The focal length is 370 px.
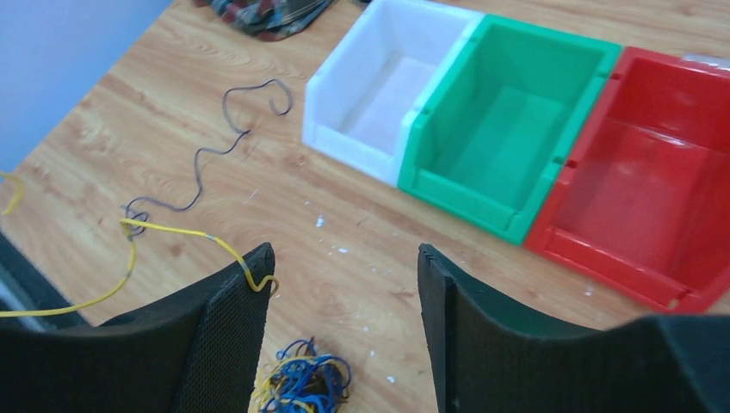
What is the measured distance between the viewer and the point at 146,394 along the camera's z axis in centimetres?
6.1

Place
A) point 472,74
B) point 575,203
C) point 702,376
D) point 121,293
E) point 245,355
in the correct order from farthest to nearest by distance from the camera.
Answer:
point 121,293
point 472,74
point 575,203
point 245,355
point 702,376

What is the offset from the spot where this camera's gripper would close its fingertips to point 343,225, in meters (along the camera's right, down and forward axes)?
(-0.013, 0.003, 0.233)

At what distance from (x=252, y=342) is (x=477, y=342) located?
73mm

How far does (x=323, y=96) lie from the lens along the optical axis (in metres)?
0.381

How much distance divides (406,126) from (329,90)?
10.9 cm

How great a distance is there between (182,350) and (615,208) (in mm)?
363

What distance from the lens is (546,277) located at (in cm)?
31.7

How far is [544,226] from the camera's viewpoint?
0.286 m

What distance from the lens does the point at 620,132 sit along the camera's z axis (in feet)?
1.146

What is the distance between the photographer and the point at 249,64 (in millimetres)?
519

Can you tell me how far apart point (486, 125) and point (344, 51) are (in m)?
0.166

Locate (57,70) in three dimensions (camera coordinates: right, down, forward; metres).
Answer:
(-0.477, -0.209, 0.574)

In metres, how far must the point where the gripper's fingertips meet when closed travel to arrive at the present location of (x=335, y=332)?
0.215

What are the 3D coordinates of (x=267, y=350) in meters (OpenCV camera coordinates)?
(-0.089, 0.138, 0.348)

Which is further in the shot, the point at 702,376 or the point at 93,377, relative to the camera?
the point at 93,377

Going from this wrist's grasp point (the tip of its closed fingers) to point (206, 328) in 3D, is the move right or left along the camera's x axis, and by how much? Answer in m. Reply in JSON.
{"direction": "left", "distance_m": 0.028}

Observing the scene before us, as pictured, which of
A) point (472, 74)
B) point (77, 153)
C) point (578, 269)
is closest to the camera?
point (578, 269)

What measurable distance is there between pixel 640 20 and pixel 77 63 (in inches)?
30.92

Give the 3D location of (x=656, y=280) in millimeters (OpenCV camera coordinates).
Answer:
(208, 54, 259)

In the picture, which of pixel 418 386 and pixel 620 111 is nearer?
pixel 418 386

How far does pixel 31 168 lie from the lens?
53.9 centimetres

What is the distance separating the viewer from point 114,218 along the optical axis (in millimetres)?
461

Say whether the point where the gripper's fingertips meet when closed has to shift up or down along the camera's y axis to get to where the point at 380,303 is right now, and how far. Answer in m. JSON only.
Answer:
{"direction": "down", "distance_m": 0.072}

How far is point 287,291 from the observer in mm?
367

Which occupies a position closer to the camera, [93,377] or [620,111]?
[93,377]

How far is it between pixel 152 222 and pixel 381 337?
30.9 centimetres
